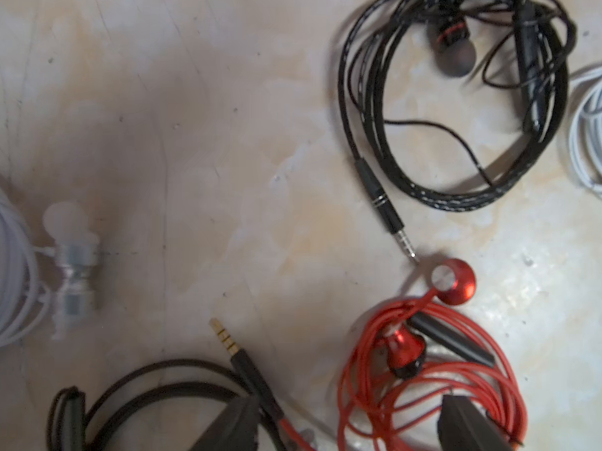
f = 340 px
[request] Looking at a transparency of this image from the side where it reads correctly, is the red coil at (428, 395) to the left or right?
[reply] right
[request] Does hugging the right side of the frame give less or more clearance from the red coil at (428, 395) than hugging the left side?
[reply] less
